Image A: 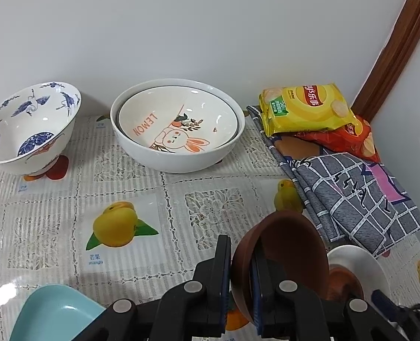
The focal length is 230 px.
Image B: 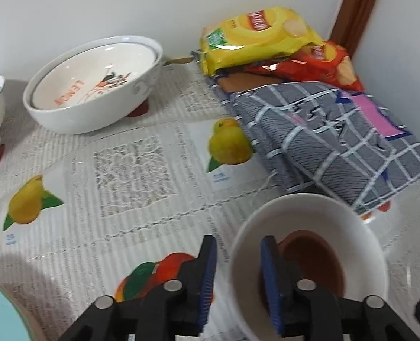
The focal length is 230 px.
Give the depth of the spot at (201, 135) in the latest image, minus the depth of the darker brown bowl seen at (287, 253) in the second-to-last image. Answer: 13.2cm
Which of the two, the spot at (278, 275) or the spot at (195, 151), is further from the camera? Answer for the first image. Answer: The spot at (195, 151)
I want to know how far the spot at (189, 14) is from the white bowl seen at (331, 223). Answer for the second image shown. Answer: Approximately 38.2cm
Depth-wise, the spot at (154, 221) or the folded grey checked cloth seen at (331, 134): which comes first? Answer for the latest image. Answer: The spot at (154, 221)
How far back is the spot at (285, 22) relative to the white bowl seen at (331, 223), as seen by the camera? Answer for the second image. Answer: Approximately 11.8cm
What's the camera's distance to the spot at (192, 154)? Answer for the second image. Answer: Approximately 24.5cm
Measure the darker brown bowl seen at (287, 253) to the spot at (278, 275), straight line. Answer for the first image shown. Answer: Approximately 5.0cm
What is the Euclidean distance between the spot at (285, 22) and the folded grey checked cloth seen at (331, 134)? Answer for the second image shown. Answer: Approximately 18.5cm
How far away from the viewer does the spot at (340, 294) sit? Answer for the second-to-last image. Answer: Approximately 19.8cm
